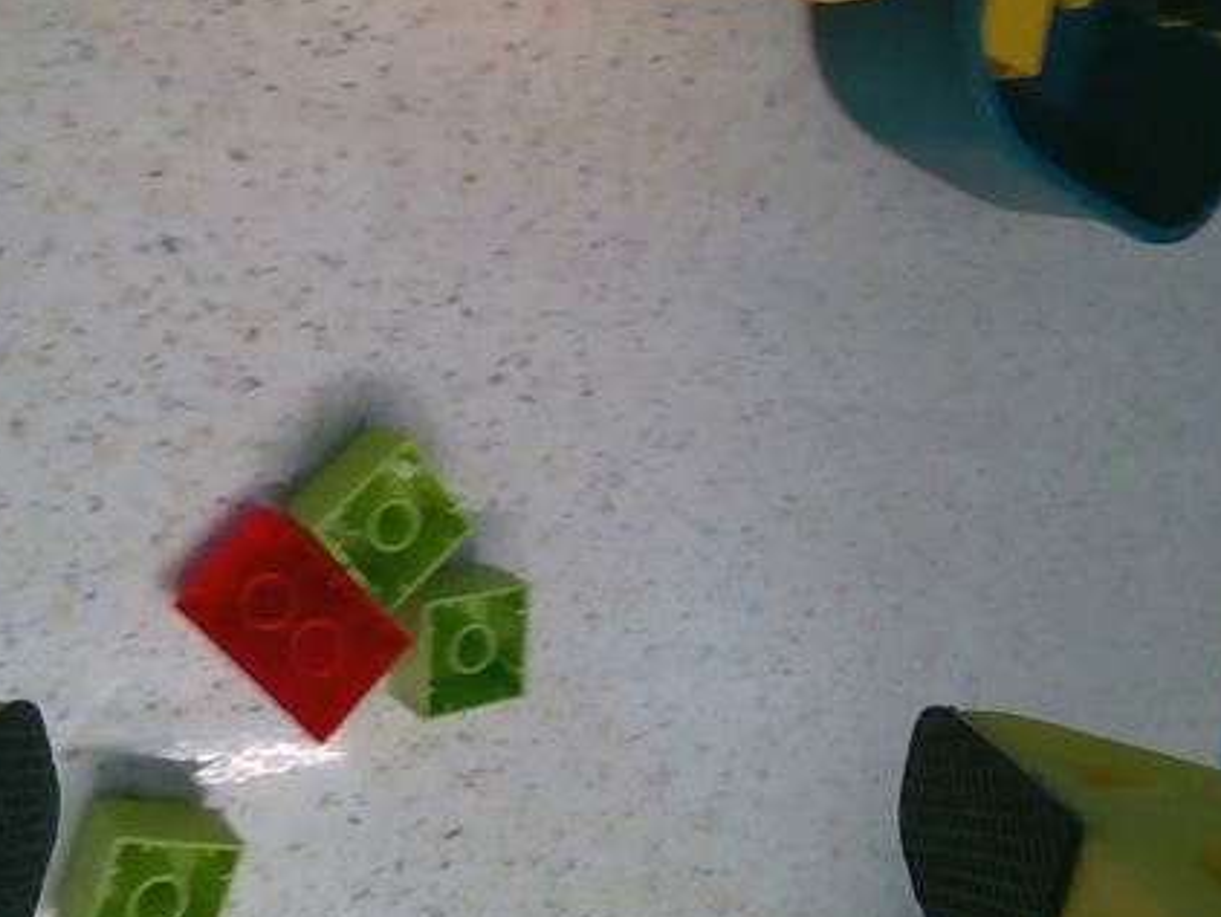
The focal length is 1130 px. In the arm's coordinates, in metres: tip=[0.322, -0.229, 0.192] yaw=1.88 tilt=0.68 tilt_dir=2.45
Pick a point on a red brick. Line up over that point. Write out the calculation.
Red brick: pixel (293, 620)
Spot straight below the gripper: (15, 424)
Gap right in the image ≈ 0.056 m
Gap up in the image ≈ -0.049 m
Image right, in the arm's axes = (cos(yaw), sin(yaw)) = (cos(1.88), sin(1.88)) = (-0.304, 0.953)
Image up, in the arm's axes = (-sin(yaw), cos(yaw)) = (-0.953, -0.304)
Move = gap right * image right + gap up * image up = 0.056 * (-0.304, 0.953) + (-0.049) * (-0.953, -0.304) = (0.030, 0.068) m
Goal = tip + move = (0.322, -0.229) + (0.030, 0.068) = (0.352, -0.161) m
Distance to move = sqrt(0.030^2 + 0.068^2) = 0.074 m
Already lined up (within 0.02 m)? 0.074 >= 0.02, so no
